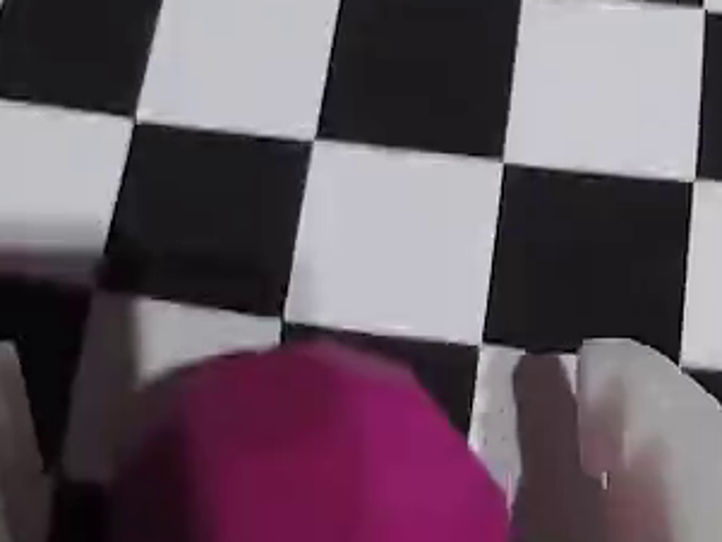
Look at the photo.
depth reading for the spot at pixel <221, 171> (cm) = 14
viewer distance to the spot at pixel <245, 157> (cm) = 14
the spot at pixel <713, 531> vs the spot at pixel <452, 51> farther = spot at pixel <452, 51>
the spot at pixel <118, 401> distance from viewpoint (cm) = 13
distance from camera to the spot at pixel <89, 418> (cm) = 13
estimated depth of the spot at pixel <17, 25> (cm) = 15
